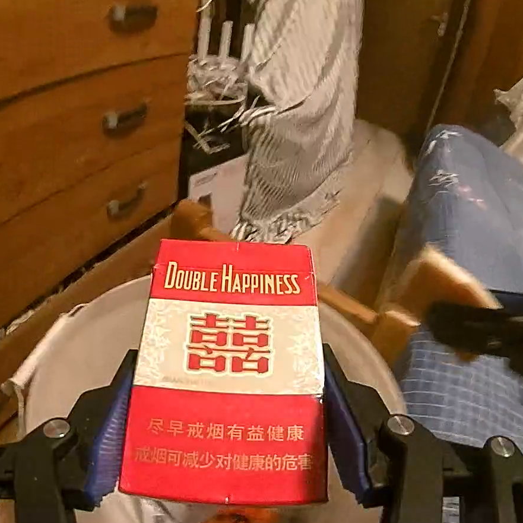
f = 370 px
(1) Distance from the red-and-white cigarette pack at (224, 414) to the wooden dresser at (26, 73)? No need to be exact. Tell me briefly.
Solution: Looks like 45 cm.
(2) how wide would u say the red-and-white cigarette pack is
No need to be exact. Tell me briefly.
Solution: Approximately 5 cm.
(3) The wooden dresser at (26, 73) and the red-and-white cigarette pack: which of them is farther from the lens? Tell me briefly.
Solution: The wooden dresser is more distant.
